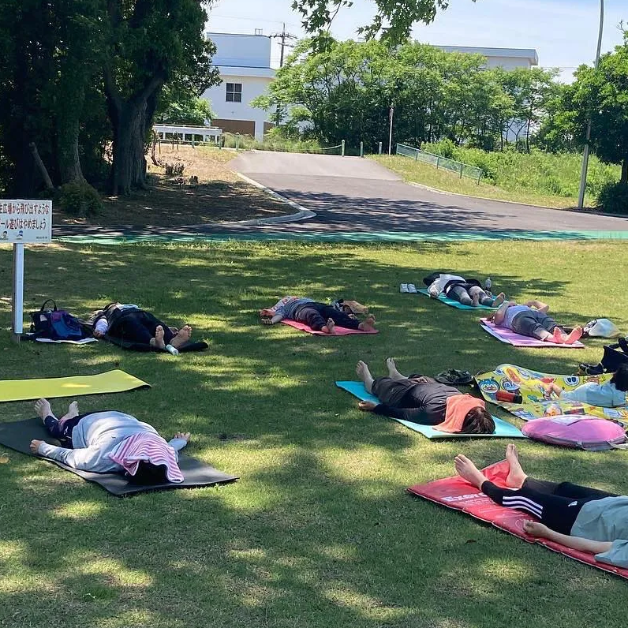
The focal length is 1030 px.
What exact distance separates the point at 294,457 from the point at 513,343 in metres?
4.88

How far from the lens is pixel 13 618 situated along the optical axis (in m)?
4.66

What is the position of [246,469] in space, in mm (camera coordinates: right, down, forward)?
(-434, 1014, 6855)

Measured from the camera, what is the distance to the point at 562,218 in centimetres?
3080

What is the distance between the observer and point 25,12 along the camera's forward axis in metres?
22.6

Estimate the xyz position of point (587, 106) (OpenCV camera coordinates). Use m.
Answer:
(9.54, -7.24, 35.02)

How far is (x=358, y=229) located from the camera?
2482cm

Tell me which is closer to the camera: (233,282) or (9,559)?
(9,559)

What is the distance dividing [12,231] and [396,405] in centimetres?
457

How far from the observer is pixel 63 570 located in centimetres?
520

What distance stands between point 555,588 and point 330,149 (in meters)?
59.5

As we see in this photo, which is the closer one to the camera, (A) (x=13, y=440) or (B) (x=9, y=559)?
(B) (x=9, y=559)

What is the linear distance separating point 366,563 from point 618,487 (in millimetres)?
2142

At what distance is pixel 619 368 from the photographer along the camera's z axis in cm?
863

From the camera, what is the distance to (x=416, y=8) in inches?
645

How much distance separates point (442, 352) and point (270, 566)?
229 inches

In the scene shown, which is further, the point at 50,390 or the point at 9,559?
the point at 50,390

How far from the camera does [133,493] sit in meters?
6.27

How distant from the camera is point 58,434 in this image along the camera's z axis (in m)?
7.24

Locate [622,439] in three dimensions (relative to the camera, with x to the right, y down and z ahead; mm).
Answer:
(2345, 955, 7683)

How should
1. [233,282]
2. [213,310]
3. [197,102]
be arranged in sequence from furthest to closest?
[197,102] → [233,282] → [213,310]

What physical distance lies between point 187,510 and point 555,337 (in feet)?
21.2

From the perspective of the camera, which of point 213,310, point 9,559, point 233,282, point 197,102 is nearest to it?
point 9,559
